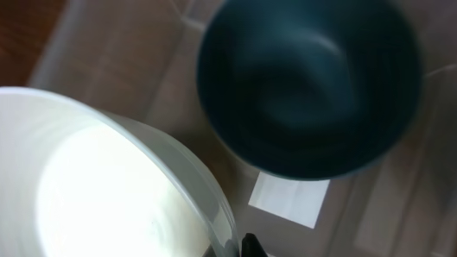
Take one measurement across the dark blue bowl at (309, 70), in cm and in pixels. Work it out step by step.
Physical span ≈ 16.7 cm
Opposite edges: (198, 89), (419, 89)
Span in pixels = 419 − 198 = 221 px
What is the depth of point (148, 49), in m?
0.321
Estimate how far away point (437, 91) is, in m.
0.301
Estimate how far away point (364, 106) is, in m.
0.260
